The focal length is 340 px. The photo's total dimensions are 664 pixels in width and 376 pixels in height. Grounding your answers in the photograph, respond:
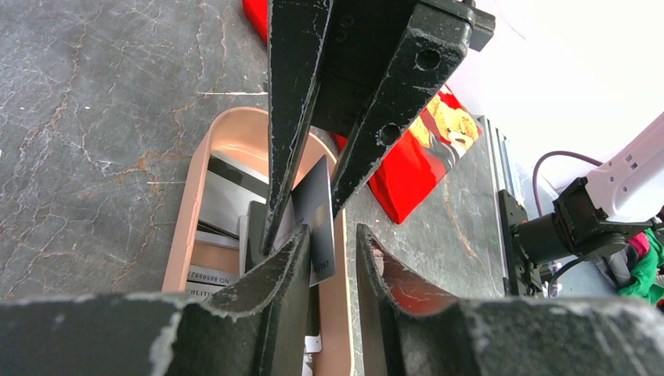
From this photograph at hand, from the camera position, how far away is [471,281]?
0.386 meters

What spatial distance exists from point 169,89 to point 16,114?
8.9 centimetres

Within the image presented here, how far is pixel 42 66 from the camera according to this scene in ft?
0.646

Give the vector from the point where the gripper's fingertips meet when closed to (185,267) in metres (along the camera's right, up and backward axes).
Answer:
(-0.069, -0.018, -0.007)

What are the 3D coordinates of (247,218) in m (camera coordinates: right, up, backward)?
(-0.060, -0.019, -0.225)

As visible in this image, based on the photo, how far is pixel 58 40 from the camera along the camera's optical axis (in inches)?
8.25

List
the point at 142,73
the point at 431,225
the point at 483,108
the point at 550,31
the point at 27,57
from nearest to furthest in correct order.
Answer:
the point at 27,57, the point at 142,73, the point at 431,225, the point at 550,31, the point at 483,108

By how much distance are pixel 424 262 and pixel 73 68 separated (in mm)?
325

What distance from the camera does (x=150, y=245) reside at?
0.627 feet

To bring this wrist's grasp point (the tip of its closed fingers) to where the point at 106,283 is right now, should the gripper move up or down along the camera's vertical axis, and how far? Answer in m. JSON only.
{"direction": "down", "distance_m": 0.030}

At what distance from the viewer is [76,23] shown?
0.727 feet

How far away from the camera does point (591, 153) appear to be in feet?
2.362

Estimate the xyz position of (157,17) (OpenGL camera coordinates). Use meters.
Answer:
(-0.143, 0.137, -0.268)

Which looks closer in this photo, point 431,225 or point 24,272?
point 24,272

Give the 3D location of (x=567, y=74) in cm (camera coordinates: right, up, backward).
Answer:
(42.0, 20.9, -61.3)

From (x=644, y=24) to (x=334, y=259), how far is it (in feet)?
2.287

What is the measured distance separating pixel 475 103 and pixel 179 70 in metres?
0.589

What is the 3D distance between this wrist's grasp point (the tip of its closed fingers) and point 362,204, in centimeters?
17.8

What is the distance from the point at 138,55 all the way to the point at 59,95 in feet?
0.215

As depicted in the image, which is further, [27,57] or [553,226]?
[553,226]

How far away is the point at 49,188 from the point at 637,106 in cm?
85.8

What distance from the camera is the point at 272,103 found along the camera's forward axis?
131 millimetres

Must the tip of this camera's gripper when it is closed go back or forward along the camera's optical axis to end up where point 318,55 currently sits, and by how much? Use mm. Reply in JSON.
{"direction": "back", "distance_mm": 31}

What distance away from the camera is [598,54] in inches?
22.74

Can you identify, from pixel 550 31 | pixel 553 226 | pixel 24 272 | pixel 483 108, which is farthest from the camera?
pixel 483 108

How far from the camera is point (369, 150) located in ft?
0.453

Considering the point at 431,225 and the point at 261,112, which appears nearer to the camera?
the point at 261,112
